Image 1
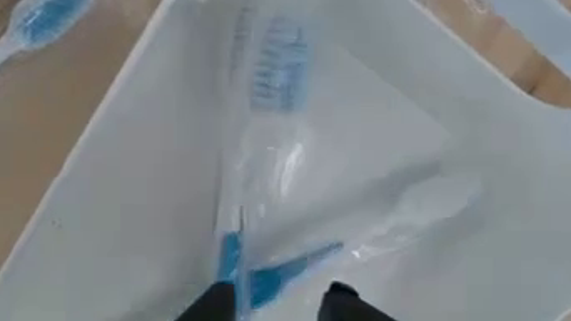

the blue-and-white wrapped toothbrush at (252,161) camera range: 18 cm
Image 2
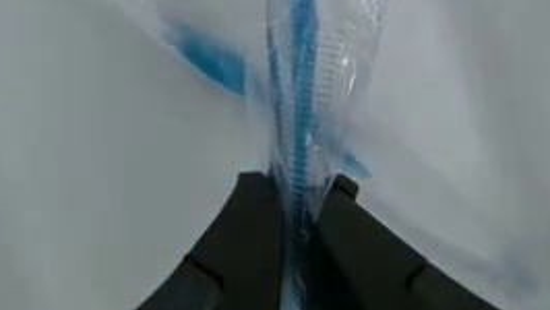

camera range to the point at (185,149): 18 cm
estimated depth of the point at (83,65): 17 cm
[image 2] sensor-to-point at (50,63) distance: 17 cm
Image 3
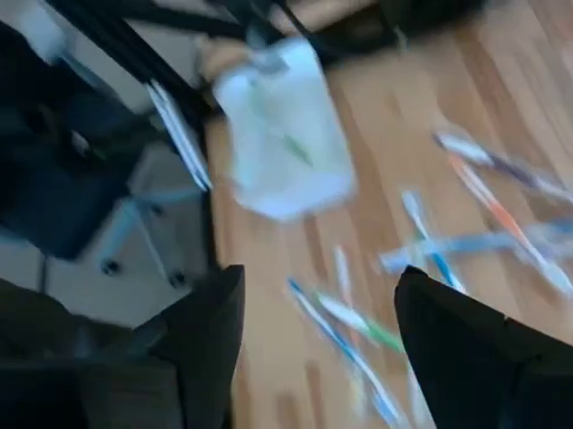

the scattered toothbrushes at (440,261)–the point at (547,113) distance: 20 cm
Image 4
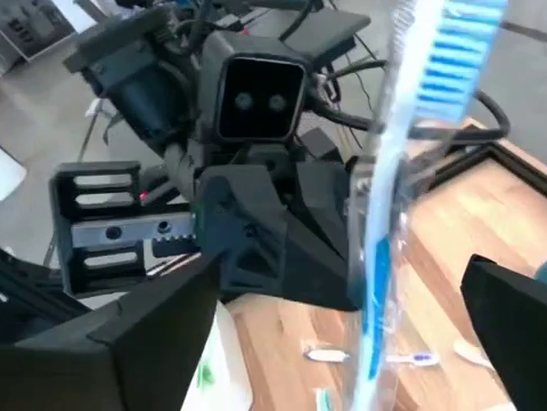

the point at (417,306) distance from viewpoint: 50 cm
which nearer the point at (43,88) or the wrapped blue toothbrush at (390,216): the wrapped blue toothbrush at (390,216)
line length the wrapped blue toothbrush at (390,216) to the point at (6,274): 58 cm
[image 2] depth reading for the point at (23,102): 17 cm
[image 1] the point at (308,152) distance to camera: 18 cm
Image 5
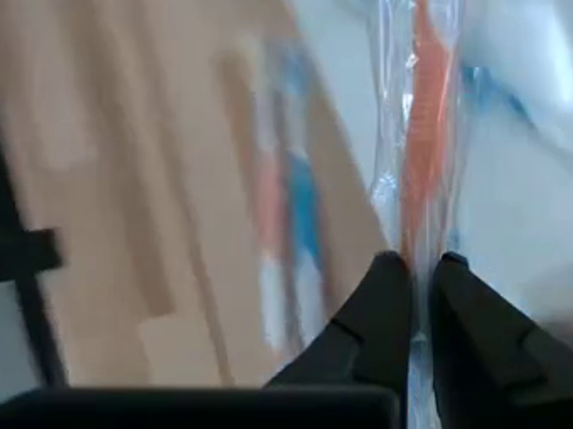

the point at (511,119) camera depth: 27 cm
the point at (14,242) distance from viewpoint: 36 cm
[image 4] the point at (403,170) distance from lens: 8 cm
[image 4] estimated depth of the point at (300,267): 14 cm
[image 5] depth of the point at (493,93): 27 cm
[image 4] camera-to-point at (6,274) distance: 52 cm
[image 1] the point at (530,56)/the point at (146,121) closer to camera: the point at (146,121)
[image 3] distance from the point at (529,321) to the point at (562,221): 10 cm
